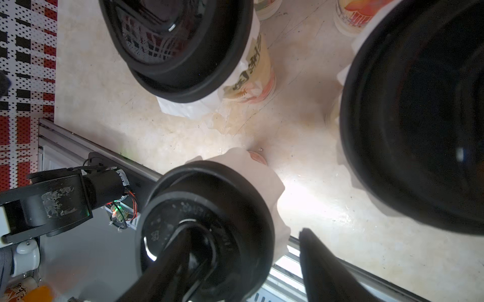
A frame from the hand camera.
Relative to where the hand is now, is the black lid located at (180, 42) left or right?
My answer: left.
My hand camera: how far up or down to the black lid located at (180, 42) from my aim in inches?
A correction of 3.7 in up.
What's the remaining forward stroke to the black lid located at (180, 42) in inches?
Approx. 1.3 in.
